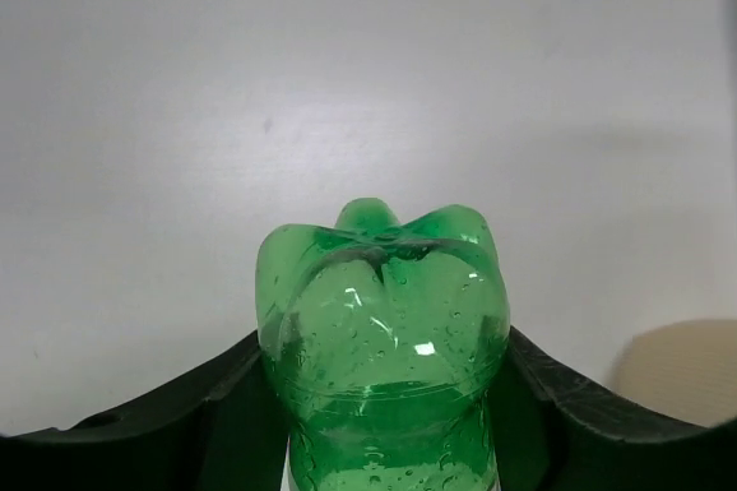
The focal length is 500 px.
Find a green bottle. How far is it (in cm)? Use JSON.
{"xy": [376, 315], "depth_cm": 10.1}
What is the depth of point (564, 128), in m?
0.389
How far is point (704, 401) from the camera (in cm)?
37.0
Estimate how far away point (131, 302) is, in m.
0.274
